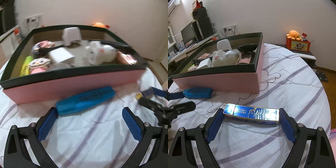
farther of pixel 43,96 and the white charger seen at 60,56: white charger seen at 60,56
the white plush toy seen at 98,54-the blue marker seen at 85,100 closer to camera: blue marker
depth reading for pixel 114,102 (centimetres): 13
